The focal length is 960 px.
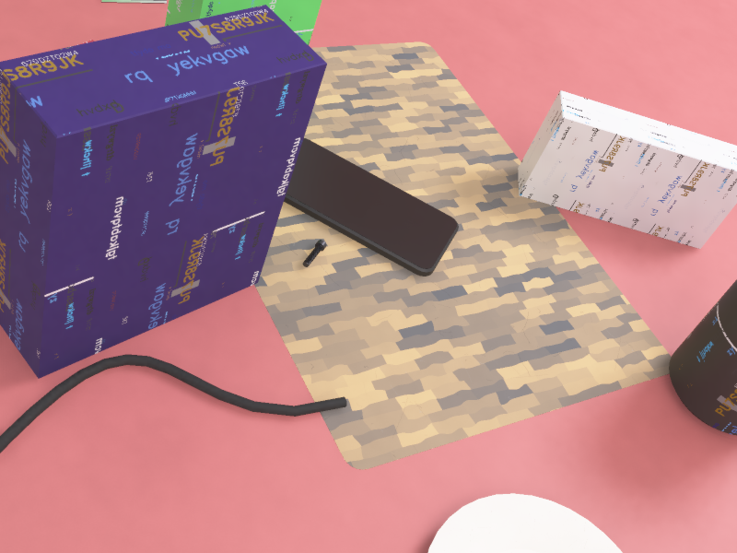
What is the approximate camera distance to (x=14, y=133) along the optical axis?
48.0 cm

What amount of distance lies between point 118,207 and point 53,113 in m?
0.07

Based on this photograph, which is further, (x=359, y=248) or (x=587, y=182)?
(x=587, y=182)

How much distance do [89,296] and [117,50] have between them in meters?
0.14

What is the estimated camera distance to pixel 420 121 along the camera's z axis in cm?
87.4

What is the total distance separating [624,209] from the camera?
843 mm

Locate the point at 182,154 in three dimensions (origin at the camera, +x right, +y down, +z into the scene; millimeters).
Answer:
(-101, -66, 519)

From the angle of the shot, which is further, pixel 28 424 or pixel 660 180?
pixel 660 180

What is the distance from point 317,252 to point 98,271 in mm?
209

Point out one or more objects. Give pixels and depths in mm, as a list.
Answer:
- phone (369, 209): 761 mm
- box (630, 170): 812 mm
- bolt (314, 252): 714 mm

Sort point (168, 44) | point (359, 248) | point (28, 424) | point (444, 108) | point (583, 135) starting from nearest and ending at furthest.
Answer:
point (168, 44), point (28, 424), point (359, 248), point (583, 135), point (444, 108)

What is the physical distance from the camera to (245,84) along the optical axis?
0.51 meters

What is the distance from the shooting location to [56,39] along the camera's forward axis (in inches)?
31.56

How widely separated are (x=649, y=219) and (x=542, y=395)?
0.24 metres

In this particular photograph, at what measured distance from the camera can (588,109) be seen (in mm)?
798

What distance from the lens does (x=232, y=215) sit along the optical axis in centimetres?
59.7

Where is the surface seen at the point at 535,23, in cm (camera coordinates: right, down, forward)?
(18.5, -28.0, 105.9)

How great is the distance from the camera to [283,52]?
542 millimetres
